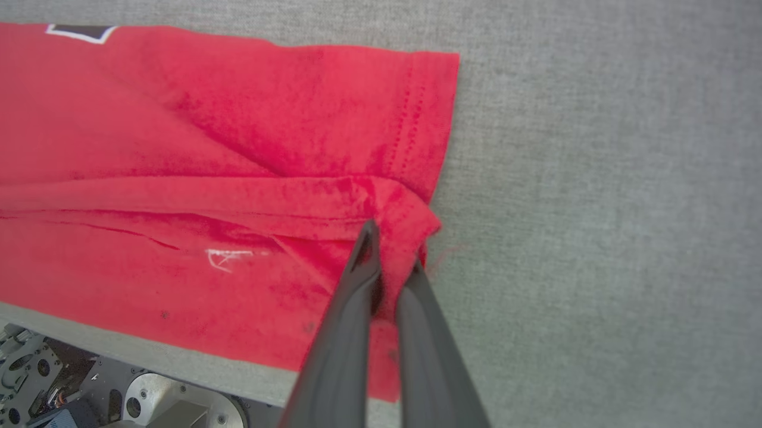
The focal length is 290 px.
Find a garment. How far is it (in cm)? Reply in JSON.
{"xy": [209, 148], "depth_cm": 11.5}
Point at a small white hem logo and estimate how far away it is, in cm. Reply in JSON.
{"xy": [221, 258], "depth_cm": 12.3}
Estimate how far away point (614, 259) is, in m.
0.108
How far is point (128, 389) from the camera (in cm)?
38.2
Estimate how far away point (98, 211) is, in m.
0.128
